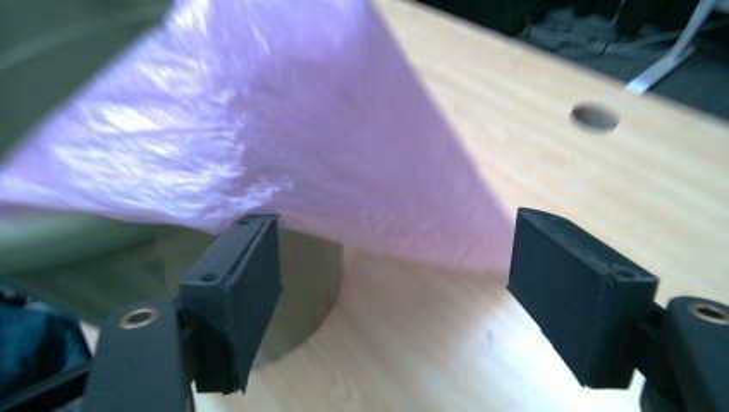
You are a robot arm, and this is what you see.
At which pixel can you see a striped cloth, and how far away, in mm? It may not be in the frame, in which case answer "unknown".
unknown
